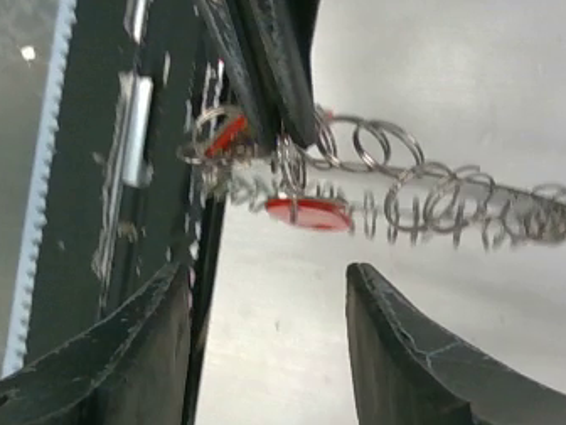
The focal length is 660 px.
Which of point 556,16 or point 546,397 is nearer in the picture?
point 546,397

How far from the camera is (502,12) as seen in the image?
1.265 ft

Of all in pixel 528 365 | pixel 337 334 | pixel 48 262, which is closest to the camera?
pixel 528 365

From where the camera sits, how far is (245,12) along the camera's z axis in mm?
162

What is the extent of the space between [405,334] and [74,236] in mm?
372

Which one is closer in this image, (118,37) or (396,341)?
(396,341)

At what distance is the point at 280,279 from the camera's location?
40.5 cm

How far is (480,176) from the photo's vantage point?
0.377 meters

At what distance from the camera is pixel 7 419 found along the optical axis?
65mm

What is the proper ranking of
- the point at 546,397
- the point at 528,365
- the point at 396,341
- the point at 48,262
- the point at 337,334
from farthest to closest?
the point at 48,262, the point at 337,334, the point at 528,365, the point at 396,341, the point at 546,397

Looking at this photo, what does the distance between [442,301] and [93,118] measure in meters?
0.255

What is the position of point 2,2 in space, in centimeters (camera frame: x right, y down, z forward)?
(-20.3, -15.2, 46.8)

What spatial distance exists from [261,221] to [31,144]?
0.175m

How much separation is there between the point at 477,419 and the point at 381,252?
32.9cm

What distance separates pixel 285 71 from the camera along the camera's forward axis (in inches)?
6.55

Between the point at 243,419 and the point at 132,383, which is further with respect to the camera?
the point at 243,419

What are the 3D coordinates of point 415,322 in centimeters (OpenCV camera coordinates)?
(2.1, 1.8, 10.6)

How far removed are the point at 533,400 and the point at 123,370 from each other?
51mm

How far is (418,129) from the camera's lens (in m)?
0.392

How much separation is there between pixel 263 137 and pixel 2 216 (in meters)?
0.337

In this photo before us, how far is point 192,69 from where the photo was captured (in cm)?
42.8

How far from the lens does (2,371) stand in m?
0.442

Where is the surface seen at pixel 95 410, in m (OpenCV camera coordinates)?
(-0.020, 0.021, 0.071)
